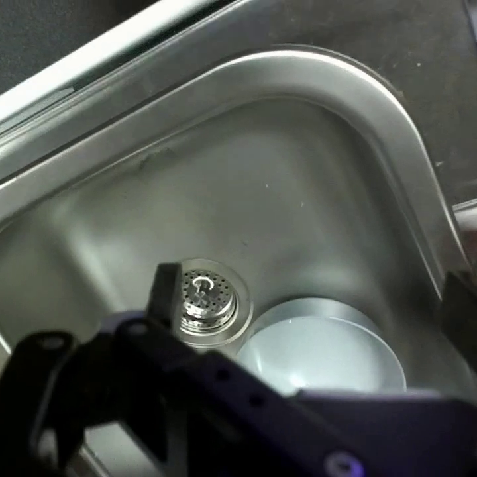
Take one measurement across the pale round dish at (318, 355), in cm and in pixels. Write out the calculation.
Physical span ≈ 15.0 cm
Edge pixels: (241, 346), (387, 344)
Span in pixels = √((387 − 241)² + (346 − 344)²) = 146 px
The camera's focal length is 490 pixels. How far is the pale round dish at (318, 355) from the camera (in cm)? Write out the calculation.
Depth = focal length × physical span ÷ span in pixels = 490 × 15.0 ÷ 146 = 50.3 cm
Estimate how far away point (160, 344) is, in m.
0.110
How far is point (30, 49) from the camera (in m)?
1.107
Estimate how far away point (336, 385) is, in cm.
54.1
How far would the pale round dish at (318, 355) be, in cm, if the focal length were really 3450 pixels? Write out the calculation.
Depth = focal length × physical span ÷ span in pixels = 3450 × 15.0 ÷ 146 = 354.5 cm
